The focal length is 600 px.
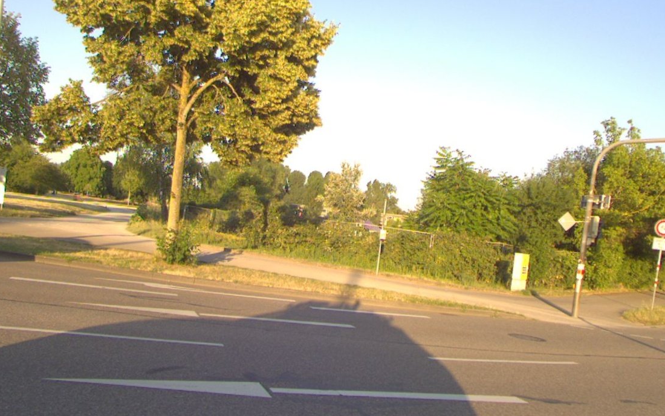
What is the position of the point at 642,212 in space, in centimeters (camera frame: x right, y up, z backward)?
(1518, -23, -2948)

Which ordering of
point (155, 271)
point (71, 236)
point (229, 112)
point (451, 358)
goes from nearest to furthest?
1. point (451, 358)
2. point (155, 271)
3. point (229, 112)
4. point (71, 236)

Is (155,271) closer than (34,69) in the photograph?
Yes

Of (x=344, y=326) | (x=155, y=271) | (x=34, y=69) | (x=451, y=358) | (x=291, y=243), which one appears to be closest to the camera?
(x=451, y=358)

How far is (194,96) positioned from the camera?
18.4 m

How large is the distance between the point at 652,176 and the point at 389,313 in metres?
21.2

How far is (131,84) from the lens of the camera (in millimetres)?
17603

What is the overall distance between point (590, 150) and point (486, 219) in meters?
10.4

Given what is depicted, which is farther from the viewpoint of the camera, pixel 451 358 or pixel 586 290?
pixel 586 290

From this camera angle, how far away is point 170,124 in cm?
1734

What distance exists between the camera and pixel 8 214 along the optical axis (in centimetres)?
2608

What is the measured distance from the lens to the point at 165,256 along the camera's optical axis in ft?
54.3

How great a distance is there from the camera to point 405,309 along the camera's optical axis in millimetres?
15164

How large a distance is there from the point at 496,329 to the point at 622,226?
23590 mm

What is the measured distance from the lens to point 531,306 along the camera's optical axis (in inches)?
788

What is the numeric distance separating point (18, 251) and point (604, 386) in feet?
44.0

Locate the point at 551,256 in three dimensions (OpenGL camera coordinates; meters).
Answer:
(10.74, -2.30, -29.30)

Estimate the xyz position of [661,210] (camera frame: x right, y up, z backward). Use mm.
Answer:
(16393, -136, -29959)

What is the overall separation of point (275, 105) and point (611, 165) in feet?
66.2

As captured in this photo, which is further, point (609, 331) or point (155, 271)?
point (609, 331)

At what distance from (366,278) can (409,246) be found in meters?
6.33

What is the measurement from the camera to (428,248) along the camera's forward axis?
26784mm

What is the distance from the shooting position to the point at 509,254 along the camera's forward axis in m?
27.5
